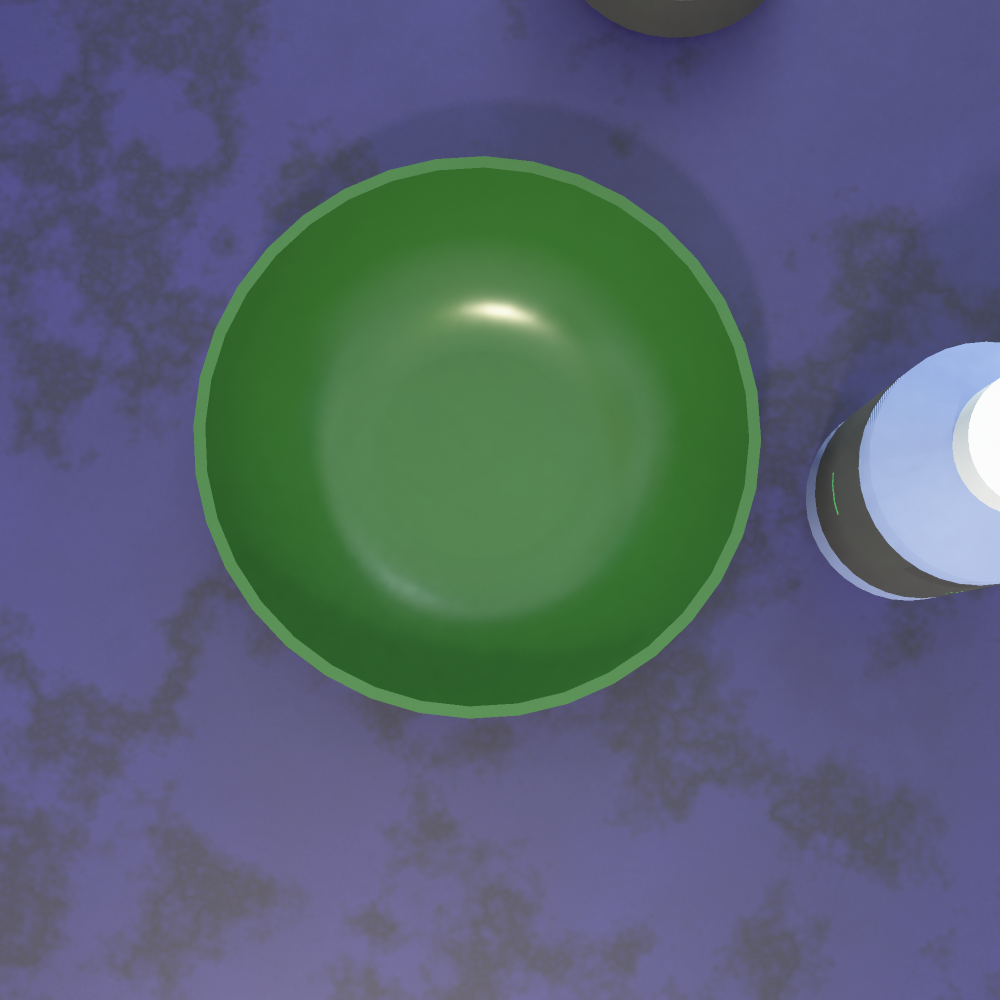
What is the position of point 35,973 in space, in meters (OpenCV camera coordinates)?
(-0.125, 0.128, 0.476)

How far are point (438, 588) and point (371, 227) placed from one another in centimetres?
9.9

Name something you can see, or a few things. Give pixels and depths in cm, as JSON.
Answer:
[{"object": "bowl", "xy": [477, 437], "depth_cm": 48.7}]

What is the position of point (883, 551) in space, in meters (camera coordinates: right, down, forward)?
(0.092, 0.012, 0.424)

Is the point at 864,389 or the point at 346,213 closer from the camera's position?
the point at 346,213

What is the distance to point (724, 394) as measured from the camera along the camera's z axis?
0.458 metres

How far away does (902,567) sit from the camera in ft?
1.391

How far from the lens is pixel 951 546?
395 mm

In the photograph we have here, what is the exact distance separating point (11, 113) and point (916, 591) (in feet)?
0.931

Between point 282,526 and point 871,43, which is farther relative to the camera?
point 871,43

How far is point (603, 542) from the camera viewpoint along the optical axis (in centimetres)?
48.1

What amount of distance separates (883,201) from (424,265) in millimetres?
132

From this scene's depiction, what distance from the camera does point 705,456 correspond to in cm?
46.6

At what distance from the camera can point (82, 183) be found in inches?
19.64

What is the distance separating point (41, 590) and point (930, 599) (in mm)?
245

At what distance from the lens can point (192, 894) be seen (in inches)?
18.82

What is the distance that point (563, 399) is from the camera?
48.8 centimetres
